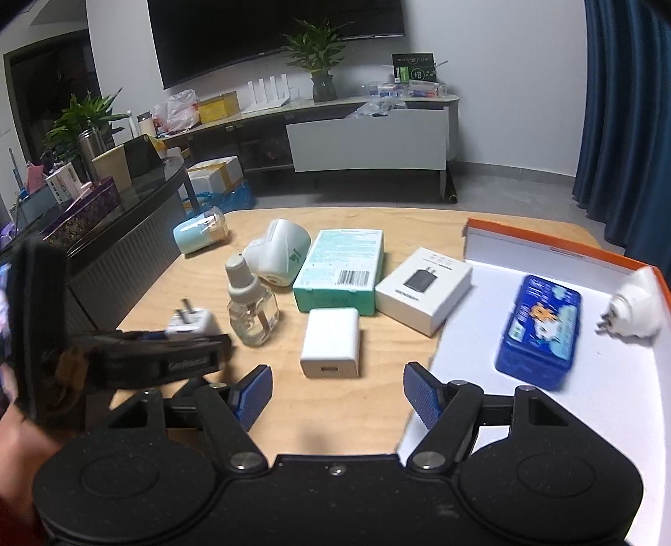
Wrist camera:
Tapping the blue tin near (539, 332) on its left edge sends it which way, toward the centre or away from the centre of the image?
Answer:
away from the centre
Of the two upright gridlines in a rule-of-thirds overlay, which one, right or left, is more distant from the blue tin near (539, 332)?
Answer:
left
